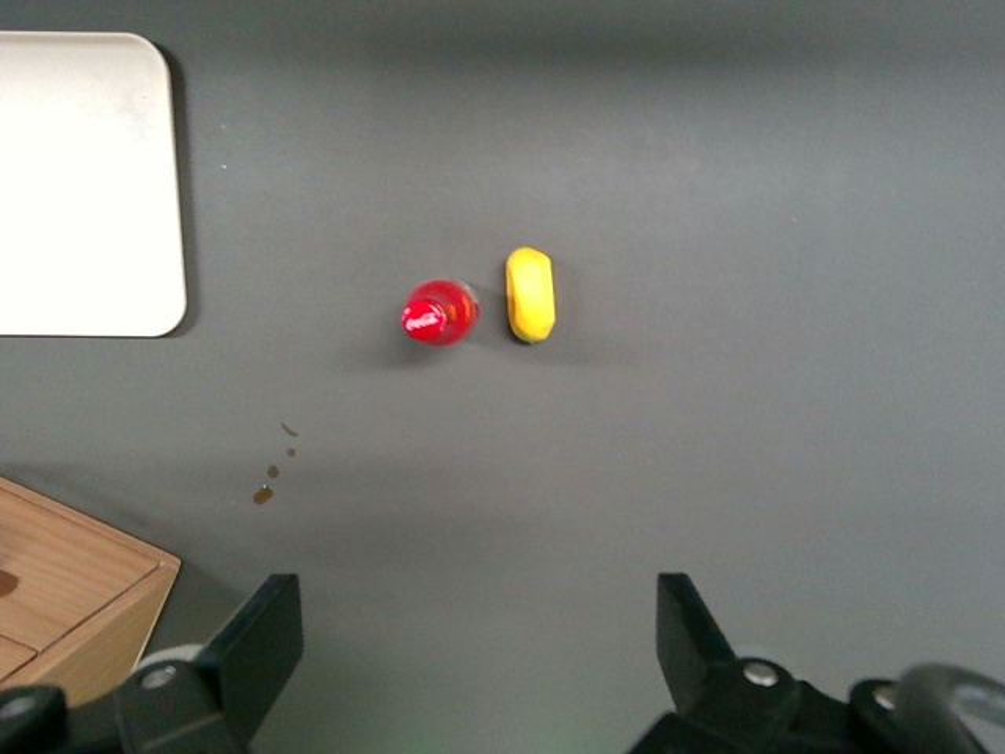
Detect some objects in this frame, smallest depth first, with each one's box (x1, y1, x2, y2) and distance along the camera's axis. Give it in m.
red bottle: [402, 280, 481, 346]; 0.404 m
wooden box: [0, 478, 181, 705]; 0.505 m
yellow block: [506, 247, 556, 342]; 0.521 m
white tray: [0, 31, 185, 336]; 0.560 m

